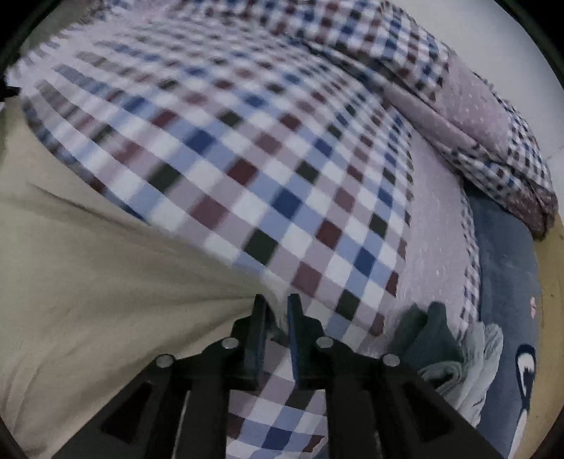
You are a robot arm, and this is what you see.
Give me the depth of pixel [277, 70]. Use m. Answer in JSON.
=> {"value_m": 0.288}
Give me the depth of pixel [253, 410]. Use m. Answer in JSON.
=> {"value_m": 0.146}
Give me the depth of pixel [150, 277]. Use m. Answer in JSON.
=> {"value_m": 0.130}
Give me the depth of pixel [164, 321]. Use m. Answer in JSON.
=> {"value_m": 0.125}
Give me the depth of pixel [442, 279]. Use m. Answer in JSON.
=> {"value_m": 0.303}
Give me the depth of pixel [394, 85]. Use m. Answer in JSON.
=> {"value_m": 0.298}
